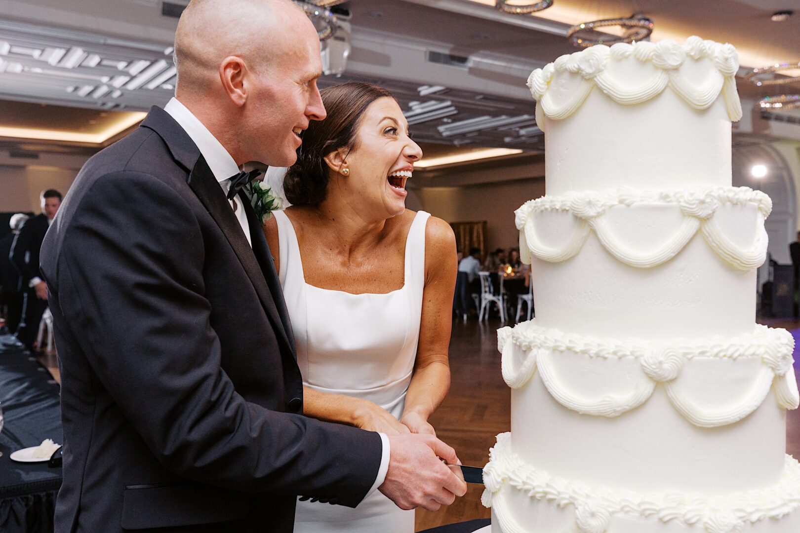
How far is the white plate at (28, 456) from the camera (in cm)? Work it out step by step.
Opposite edges: (9, 455), (53, 453)
Actual span: about 15.4 cm
Span in pixels = sqrt((53 - 9)^2 + (455 - 453)^2) = 44 px
Focal length: about 650 px
Depth = focal length * actual span / span in pixels = 650 * 15.4 / 44 = 227.5 cm
